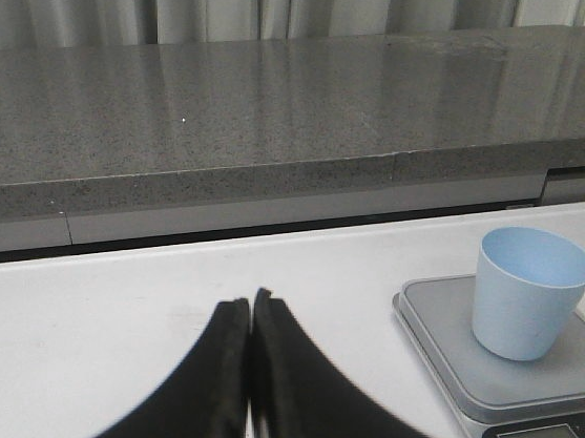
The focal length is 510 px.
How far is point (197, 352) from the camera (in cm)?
9.4
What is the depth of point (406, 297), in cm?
47.0
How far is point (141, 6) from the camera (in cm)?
104.7
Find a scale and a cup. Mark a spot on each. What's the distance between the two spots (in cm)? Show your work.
Scale: pixel (518, 410), depth ≈ 37.0 cm
Cup: pixel (537, 311), depth ≈ 36.2 cm
Offset across the image ≈ 7.2 cm
Depth offset = 37.0 - 36.2 = 0.8 cm
Distance = sqrt(offset across the image^2 + depth offset^2) = sqrt(7.2^2 + 0.8^2) = 7.2 cm
